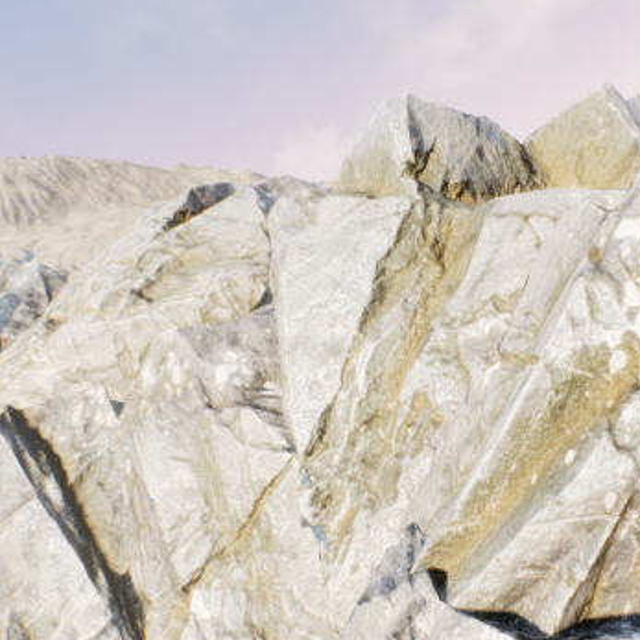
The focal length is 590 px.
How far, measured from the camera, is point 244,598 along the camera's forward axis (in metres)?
15.4

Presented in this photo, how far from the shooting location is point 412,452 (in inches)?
520

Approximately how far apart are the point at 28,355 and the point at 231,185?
523 inches

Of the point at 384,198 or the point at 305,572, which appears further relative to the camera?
the point at 384,198

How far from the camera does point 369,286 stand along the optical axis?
15.8 metres

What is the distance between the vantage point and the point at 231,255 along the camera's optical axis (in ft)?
77.7

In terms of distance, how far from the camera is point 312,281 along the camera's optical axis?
1695cm

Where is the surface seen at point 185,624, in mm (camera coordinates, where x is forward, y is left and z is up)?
(17184, 3911, -8953)

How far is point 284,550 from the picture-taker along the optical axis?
14642mm

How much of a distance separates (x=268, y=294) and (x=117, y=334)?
5.92 m

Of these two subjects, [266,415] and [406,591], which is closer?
[406,591]

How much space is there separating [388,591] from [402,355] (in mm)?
6603

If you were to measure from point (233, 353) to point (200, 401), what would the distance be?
172 centimetres

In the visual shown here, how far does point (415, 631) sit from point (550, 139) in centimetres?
1630

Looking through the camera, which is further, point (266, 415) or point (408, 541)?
point (266, 415)

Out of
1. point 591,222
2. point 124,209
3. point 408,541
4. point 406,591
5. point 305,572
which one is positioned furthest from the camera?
point 124,209

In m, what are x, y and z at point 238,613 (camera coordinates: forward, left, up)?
(15.39, 2.15, -7.82)

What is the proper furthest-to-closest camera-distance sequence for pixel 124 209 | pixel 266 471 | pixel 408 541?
pixel 124 209 → pixel 266 471 → pixel 408 541

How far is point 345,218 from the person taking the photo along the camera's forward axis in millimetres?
17387

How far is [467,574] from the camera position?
8.03m

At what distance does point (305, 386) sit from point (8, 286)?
1874cm

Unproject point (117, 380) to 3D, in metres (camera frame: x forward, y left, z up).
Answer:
(23.26, 7.23, -2.40)

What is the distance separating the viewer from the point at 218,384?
59.2 feet
